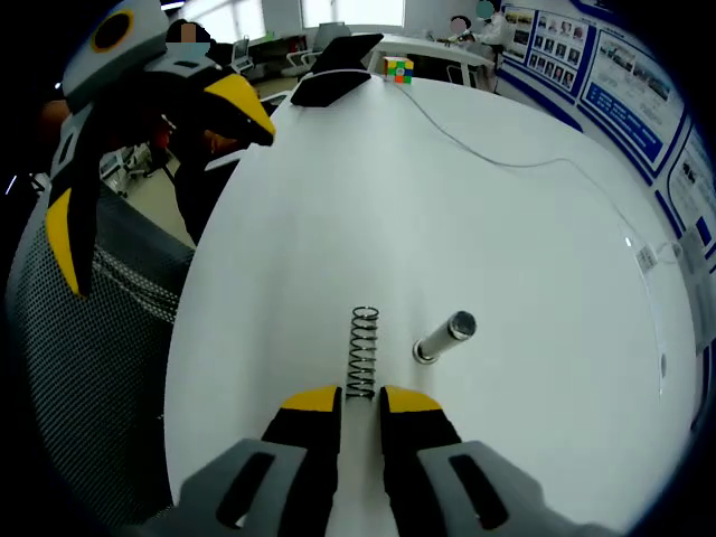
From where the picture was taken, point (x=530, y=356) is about 12.6cm away.
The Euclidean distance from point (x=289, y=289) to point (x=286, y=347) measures 3.9cm.
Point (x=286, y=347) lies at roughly 13.4cm from the camera.
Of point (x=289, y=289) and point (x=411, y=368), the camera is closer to point (x=411, y=368).
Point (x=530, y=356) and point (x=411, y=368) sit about 8.8cm from each other.
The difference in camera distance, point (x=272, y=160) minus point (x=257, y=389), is 10.4cm.
